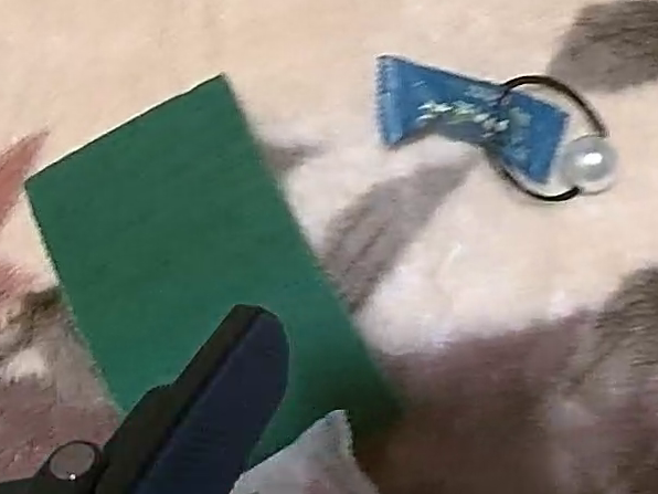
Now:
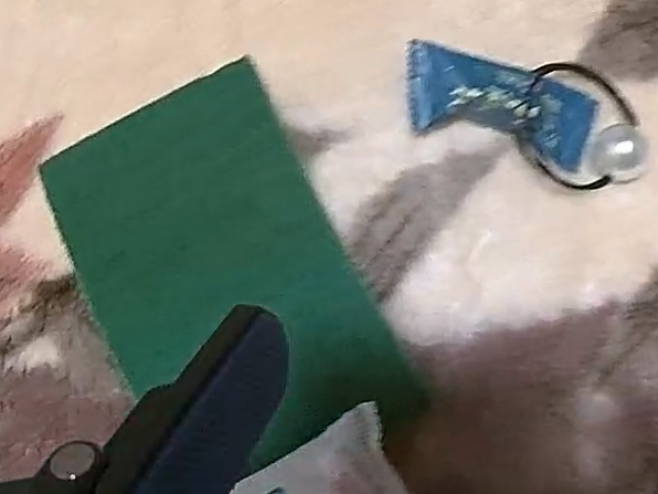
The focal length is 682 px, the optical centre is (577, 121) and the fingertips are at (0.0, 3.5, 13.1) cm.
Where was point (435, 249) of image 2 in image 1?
[405, 261]
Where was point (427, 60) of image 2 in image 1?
[397, 75]
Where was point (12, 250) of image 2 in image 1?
[0, 263]
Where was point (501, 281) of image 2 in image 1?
[472, 292]
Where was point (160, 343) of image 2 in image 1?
[144, 353]
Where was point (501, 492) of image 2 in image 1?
out of view
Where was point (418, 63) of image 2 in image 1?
[388, 79]
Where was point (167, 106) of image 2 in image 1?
[148, 122]
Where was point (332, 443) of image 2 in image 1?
[305, 450]
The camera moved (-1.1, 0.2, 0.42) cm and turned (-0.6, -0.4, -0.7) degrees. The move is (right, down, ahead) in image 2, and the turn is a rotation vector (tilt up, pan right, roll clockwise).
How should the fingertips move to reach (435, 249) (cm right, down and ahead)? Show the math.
Same point in image 1: (405, 261)
Lens distortion: too large to triangulate
Depth by eye ≈ 25.4 cm
Right of the camera ≈ -5.5 cm
Down from the camera ≈ 4.9 cm
From the fingertips = (right, down, depth) - fingertips = (-5.5, 4.9, 25.4) - (0.0, 3.5, 13.1) = (-5.5, 1.4, 12.3) cm
Is that point where the fingertips would close? no
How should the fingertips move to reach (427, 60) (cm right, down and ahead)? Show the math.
Same point in image 1: (397, 75)
Lens distortion: too large to triangulate
Depth by eye ≈ 26.2 cm
Right of the camera = (x - centre x) · depth / focal length = (427 - 577) · 26.2 / 682 = -5.8 cm
Down from the camera = (y - centre y) · depth / focal length = (60 - 121) · 26.2 / 682 = -2.3 cm
From the fingertips = (right, down, depth) - fingertips = (-5.8, -2.3, 26.2) - (0.0, 3.5, 13.1) = (-5.8, -5.8, 13.1) cm
Is that point where the fingertips would close? no
